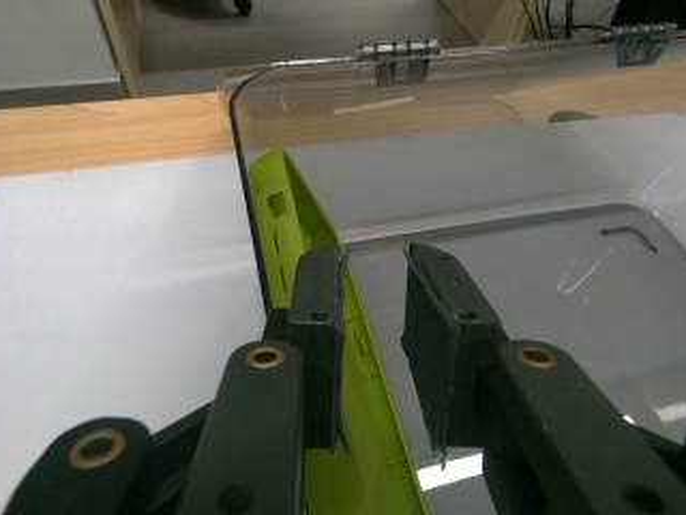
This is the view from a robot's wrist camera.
**Question:** Tell me the distance from the camera to point 224,408. Give it in cm.
**Answer:** 6 centimetres

**Question:** Who's farther from the camera here, point 556,395 or point 187,297?
**Answer:** point 187,297

**Question:** Depth to point 530,183, please. Give it in cm.
**Answer:** 26 centimetres

**Question:** Which one is farther, camera-wise: point 264,101 or point 78,400?
**Answer:** point 78,400

**Question:** how far between point 264,101 and point 56,357
Give it in cm.
**Answer:** 14 centimetres

**Question:** Estimate the distance between the camera and point 56,357. Give it in cm.
**Answer:** 19 centimetres

